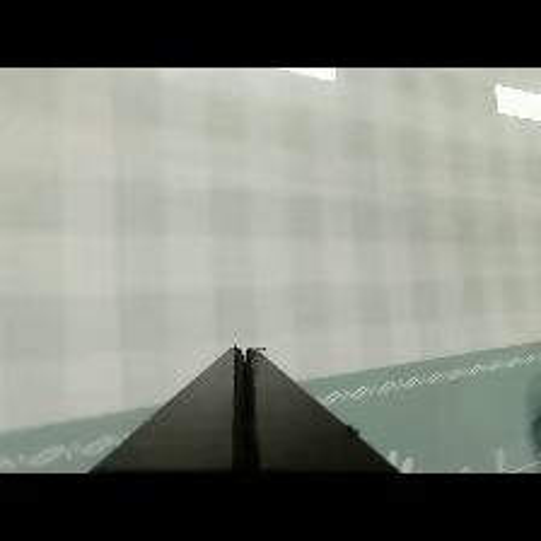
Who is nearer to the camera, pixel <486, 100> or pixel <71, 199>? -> Pixel <71, 199>.
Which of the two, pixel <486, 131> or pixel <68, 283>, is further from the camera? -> Pixel <486, 131>.
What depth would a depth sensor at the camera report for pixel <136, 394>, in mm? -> Roughly 411 millimeters.
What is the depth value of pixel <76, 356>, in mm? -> Roughly 391 millimeters.
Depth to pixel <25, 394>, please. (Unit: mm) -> Roughly 371 millimeters.
